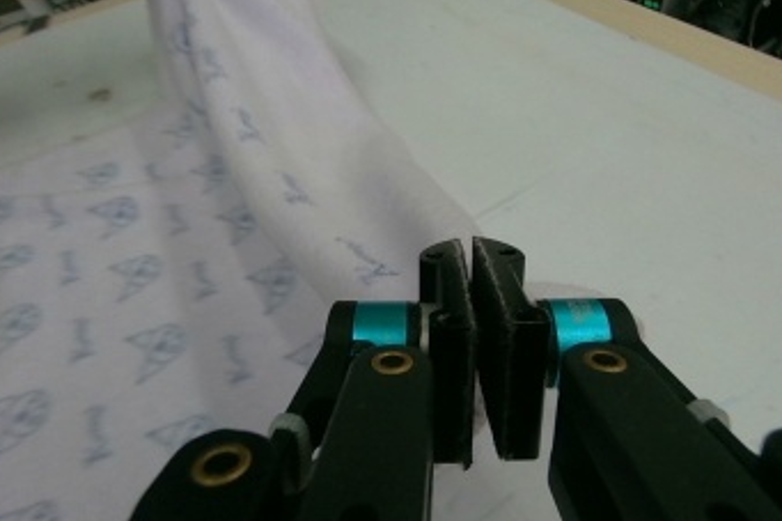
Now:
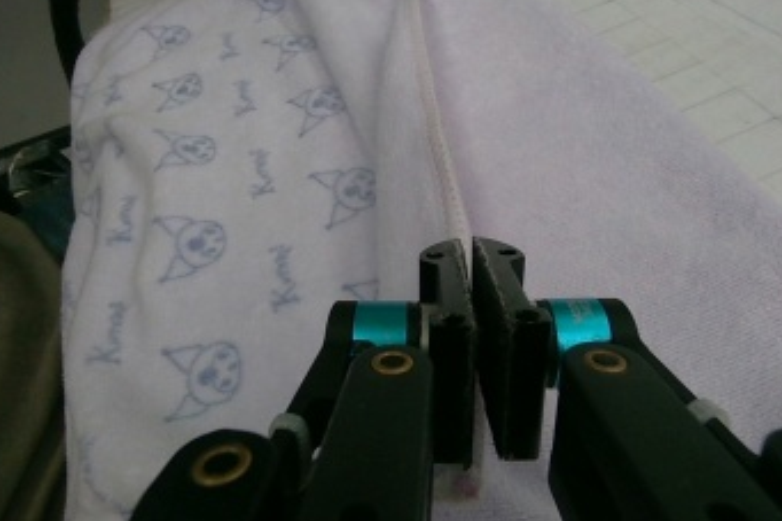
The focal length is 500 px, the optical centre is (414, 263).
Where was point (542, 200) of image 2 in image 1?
[172, 410]
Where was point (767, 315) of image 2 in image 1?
hidden
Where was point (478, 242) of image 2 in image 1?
on the gripper
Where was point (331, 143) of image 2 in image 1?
[18, 363]
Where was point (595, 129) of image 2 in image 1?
[231, 334]
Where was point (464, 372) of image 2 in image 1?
on the gripper
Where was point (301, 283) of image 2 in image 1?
out of view
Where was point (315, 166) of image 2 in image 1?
out of view
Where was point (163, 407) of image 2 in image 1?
out of view
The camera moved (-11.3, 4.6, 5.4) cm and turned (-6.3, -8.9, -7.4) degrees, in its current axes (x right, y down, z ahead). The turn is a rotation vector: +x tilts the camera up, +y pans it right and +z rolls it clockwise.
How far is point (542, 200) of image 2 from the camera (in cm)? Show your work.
In image 1: (172, 410)
Lens distortion: small
Corrected for the turn = (172, 410) rotated by (6.3, 8.9, 7.4) degrees = (254, 320)
Disparity in x = 254 − 542 = -288 px
Pixels from centre = 254 − 414 = -160 px
Depth = (focal length × move right − pixels from centre × move ahead) / disparity = (500 × (-11.3) − (-160) × 5.4) / (-288) = (-5650 − (-864)) / (-288) = -4786 / (-288) = 16.6 cm
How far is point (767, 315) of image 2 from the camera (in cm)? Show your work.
In image 1: hidden, so can't triangulate
Depth ≈ 13.2 cm
